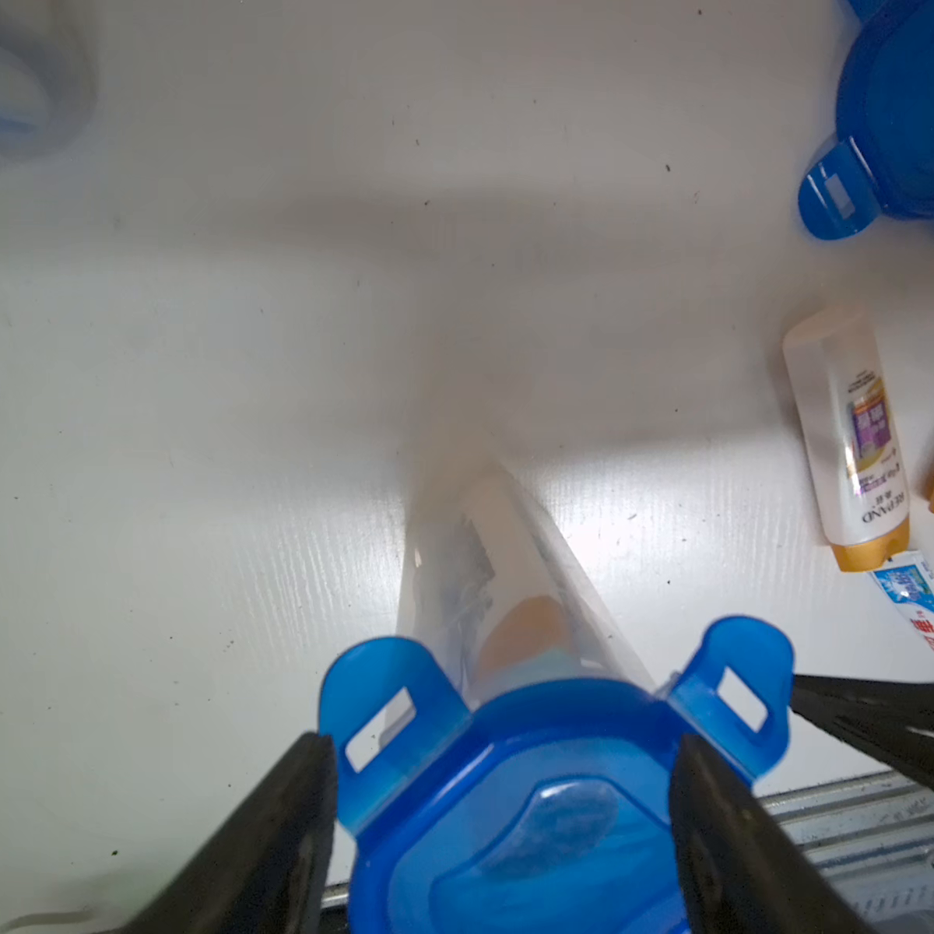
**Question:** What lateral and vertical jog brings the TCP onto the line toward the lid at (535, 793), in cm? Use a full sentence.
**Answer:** Move the gripper 0.6 cm to the right and 0.7 cm down.

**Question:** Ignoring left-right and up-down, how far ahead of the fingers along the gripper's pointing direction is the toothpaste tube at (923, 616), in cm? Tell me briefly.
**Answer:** 15.2 cm in the pointing direction.

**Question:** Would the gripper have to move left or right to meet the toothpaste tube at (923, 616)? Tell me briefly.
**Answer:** Looks like right.

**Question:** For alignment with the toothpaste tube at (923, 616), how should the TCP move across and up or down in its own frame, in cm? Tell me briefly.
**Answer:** You'd move 22.4 cm to the right and 10.5 cm down.

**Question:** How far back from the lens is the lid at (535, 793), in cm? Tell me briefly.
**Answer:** It's about 9.8 cm away.

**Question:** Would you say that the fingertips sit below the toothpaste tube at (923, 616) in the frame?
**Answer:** Yes.

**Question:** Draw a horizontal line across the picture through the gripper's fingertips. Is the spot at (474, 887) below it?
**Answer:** Yes.

